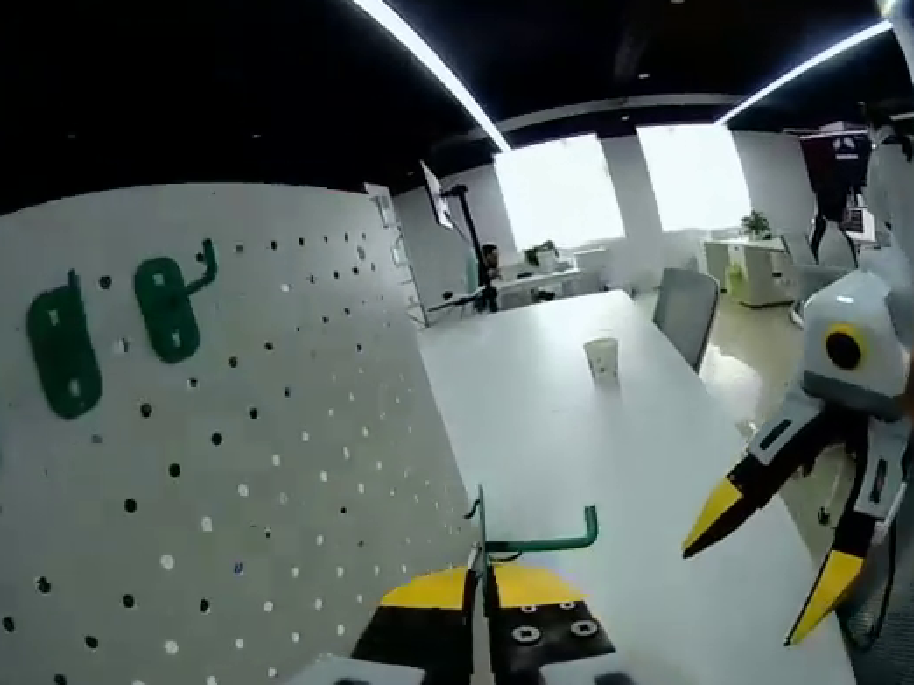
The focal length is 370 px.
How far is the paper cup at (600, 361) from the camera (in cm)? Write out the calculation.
Real size ≈ 8.9 cm
Edges: (600, 338), (600, 384)
Size in pixels = 384 - 338 = 46 px
Distance = focal length * real size / size in pixels = 370 * 8.9 / 46 = 71.6 cm
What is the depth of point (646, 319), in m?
1.072
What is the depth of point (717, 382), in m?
2.172
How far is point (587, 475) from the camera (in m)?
0.463
